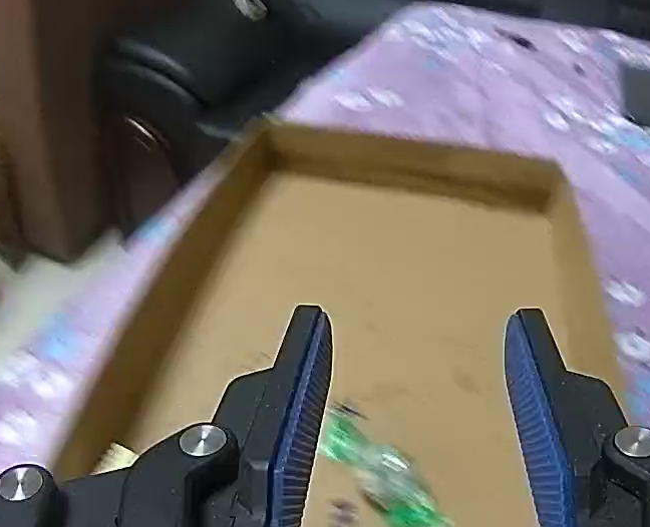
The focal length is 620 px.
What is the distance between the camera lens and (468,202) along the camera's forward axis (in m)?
0.40

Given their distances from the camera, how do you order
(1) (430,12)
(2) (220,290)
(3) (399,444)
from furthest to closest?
(1) (430,12)
(2) (220,290)
(3) (399,444)

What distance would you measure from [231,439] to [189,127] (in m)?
1.32

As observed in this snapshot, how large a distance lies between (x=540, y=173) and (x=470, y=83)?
231 mm

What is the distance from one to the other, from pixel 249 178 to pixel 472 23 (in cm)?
49.4

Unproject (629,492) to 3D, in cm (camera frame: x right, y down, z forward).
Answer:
(3.7, 3.1, 6.8)

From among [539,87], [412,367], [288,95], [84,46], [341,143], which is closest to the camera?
[412,367]

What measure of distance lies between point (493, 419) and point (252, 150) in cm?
21.8

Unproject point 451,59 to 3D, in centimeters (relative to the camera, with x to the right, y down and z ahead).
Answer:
(13.4, -21.8, 62.5)

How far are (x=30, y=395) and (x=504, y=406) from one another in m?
0.22

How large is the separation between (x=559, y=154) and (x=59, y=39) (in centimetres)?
114.9

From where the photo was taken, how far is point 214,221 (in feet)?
1.10

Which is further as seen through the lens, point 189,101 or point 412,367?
point 189,101

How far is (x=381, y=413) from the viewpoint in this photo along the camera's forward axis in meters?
0.27

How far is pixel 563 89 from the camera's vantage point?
22.79 inches

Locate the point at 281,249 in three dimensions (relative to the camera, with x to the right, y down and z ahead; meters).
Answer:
(-0.025, -0.007, 0.352)

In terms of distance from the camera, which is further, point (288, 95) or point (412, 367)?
point (288, 95)

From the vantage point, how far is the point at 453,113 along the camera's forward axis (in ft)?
1.68

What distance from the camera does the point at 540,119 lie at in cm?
52.1

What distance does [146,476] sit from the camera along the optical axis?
0.08 m

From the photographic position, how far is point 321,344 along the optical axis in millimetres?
112

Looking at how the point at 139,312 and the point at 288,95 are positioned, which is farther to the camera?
the point at 288,95

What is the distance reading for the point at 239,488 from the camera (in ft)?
0.26
